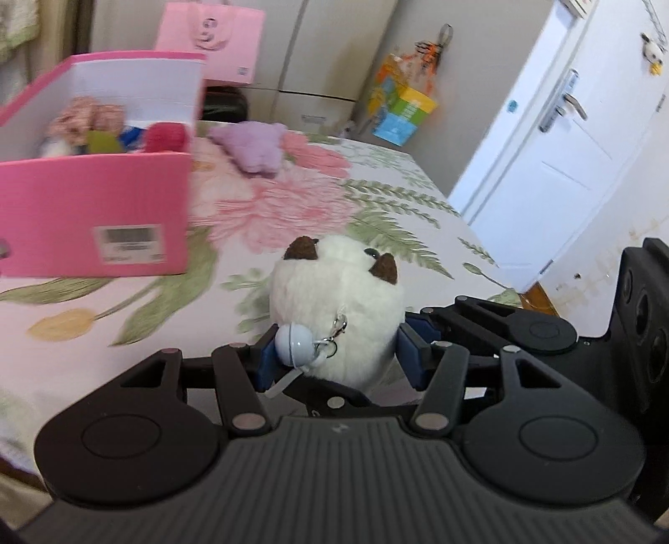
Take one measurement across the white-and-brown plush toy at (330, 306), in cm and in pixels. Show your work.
Real size: about 6.6 cm
Edge pixels: (270, 288), (397, 327)
Size in the image = sqrt((397 - 270)^2 + (327 - 288)^2) = 133 px
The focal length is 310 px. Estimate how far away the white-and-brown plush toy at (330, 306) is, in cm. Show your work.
Distance from the camera = focal length * real size / size in the image = 310 * 6.6 / 133 = 15.4 cm
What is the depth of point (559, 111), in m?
0.625
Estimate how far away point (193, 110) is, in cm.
37.0
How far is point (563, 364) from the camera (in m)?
0.118
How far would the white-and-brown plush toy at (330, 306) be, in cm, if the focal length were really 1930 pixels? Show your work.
Distance from the camera = focal length * real size / size in the image = 1930 * 6.6 / 133 = 95.8 cm
